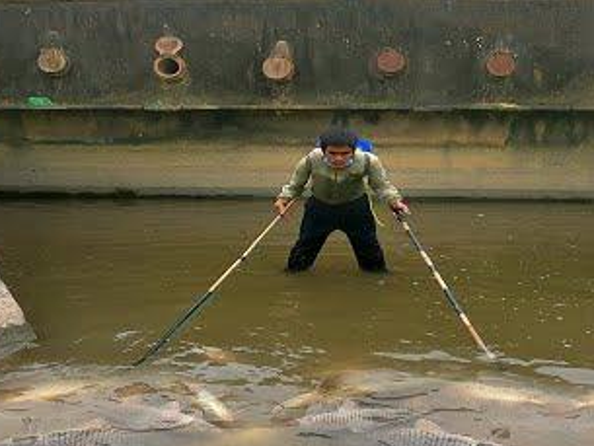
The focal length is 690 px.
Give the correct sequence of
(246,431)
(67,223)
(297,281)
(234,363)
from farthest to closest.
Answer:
1. (67,223)
2. (297,281)
3. (234,363)
4. (246,431)

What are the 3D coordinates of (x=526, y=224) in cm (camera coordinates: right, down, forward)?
(334, 3, 979)

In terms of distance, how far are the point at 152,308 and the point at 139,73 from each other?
677 cm

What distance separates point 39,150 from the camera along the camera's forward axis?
12.4 m

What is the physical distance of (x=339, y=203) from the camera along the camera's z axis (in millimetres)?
7027

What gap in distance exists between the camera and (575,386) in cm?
432

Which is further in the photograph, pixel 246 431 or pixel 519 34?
pixel 519 34

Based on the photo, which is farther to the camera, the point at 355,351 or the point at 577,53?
the point at 577,53

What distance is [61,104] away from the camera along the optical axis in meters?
12.1

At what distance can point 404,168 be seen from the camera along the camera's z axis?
38.6ft

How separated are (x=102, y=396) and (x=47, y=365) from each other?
0.74 meters

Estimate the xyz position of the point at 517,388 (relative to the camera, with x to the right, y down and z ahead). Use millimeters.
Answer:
(1432, 1076, 4316)

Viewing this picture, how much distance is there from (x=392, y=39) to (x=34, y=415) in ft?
29.6

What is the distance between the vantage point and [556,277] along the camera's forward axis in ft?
23.0

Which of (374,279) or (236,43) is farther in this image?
(236,43)

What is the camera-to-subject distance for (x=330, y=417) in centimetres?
382

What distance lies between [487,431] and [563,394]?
2.47ft

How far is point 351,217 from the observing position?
703cm

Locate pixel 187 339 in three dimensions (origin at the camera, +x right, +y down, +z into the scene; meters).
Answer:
(-0.84, 0.91, 5.34)

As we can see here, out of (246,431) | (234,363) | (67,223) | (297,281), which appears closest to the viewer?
(246,431)

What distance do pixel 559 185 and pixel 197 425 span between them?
926 centimetres

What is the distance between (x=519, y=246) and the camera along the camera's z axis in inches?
334

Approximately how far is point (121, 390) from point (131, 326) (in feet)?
4.19
